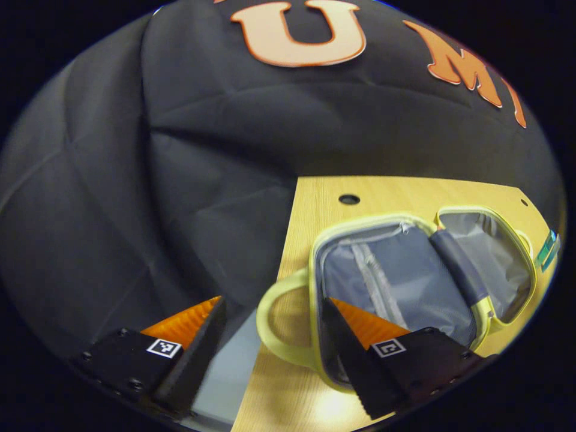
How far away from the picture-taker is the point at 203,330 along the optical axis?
3.28 inches

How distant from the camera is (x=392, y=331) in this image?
0.08 m

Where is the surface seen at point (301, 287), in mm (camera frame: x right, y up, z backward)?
(17, -94, -208)

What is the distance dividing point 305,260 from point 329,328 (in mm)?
150

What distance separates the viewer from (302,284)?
20.9 cm

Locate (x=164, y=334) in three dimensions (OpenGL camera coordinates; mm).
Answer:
(-68, -76, -71)

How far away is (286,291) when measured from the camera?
20.4cm

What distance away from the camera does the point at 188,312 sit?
10.2cm

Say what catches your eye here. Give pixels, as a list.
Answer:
- suitcase [419, 270]

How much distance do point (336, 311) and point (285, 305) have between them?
93mm

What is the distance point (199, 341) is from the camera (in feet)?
0.24

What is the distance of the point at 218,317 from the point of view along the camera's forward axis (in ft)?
0.36

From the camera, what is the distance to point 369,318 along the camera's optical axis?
101mm
